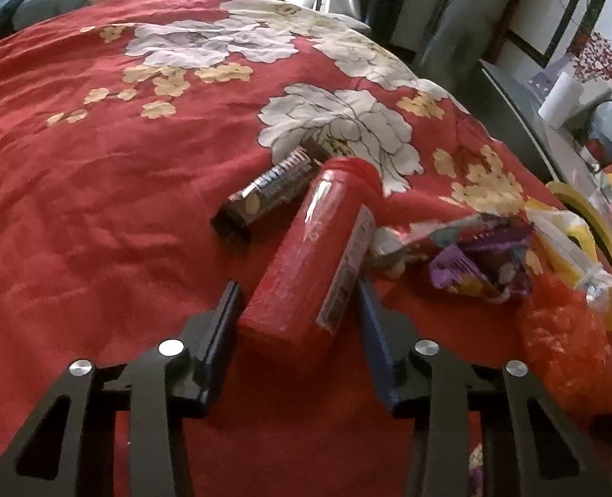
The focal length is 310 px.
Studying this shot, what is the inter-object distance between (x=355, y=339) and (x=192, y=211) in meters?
0.09

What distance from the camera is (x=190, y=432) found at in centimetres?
9.0

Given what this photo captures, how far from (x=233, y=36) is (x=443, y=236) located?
267 millimetres

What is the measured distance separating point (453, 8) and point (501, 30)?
335mm

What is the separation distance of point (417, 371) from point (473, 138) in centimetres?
21.7

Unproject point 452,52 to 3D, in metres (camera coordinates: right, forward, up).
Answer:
(0.825, 1.329, 1.043)

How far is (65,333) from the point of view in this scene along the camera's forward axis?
0.297ft

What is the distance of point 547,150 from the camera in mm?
630

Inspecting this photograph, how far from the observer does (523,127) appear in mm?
722

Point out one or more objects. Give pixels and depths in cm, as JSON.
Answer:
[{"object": "red bottle", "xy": [313, 253], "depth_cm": 11.1}, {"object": "dark snack wrapper", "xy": [268, 192], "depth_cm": 13.6}, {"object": "red flowered cloth", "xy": [68, 197], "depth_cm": 11.7}, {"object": "crumpled purple wrapper", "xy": [473, 258], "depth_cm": 12.9}]

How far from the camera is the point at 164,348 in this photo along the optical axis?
77mm

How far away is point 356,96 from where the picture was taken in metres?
0.21

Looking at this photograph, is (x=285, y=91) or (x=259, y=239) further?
(x=285, y=91)

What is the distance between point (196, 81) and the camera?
0.19 metres

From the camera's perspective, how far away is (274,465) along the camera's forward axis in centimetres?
8.9

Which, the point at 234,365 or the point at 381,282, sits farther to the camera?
the point at 381,282

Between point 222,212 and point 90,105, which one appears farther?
point 90,105

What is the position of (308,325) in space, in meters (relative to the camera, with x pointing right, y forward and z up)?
(0.001, 0.098, -0.025)
